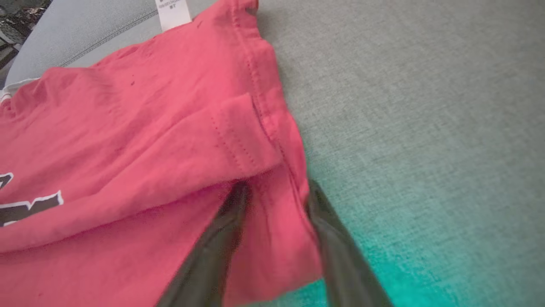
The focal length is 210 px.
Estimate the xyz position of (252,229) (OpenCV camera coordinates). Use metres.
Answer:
(-0.009, 0.027, 0.097)

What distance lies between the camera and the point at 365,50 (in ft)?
0.416

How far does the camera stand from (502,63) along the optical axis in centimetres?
10.4

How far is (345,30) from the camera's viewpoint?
0.455ft

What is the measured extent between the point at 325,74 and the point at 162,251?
5.22 inches

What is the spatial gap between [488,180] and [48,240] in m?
0.218

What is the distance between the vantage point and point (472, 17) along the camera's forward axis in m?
0.122

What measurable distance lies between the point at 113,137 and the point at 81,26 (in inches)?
18.58

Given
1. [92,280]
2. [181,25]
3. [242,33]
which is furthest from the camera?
[181,25]

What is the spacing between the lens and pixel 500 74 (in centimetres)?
10.2

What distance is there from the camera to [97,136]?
0.142 metres

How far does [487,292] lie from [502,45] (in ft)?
0.430

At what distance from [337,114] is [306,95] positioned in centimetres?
2.2

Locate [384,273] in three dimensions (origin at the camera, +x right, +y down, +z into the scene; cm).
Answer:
(4.4, 4.1, 8.1)

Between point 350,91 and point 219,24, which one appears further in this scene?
point 219,24

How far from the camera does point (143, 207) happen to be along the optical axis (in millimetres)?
99

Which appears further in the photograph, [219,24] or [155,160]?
[219,24]

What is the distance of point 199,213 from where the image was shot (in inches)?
4.17

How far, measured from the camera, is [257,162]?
0.303 ft

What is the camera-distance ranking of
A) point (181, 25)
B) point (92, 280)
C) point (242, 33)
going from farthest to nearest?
point (181, 25)
point (242, 33)
point (92, 280)

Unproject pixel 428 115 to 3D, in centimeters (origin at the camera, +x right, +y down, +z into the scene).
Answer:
(7.6, -2.7, 10.1)

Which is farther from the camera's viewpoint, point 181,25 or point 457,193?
point 181,25

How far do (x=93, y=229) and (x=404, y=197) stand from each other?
160mm
